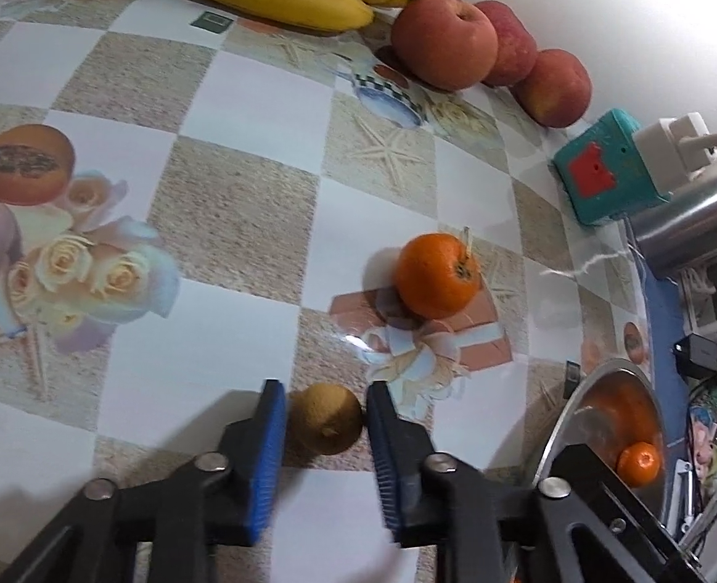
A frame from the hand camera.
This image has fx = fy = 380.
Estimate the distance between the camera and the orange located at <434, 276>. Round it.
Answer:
The depth is 14 cm.
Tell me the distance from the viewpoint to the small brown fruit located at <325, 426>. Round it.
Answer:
Estimated at 11 cm.
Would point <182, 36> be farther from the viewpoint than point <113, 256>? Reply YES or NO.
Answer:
YES
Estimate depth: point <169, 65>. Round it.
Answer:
Close to 14 cm.
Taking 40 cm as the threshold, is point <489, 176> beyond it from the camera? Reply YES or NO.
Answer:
NO
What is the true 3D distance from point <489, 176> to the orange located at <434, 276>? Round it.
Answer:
Looks like 12 cm.
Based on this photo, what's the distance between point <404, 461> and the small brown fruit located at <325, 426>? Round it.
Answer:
About 4 cm, straight-line.
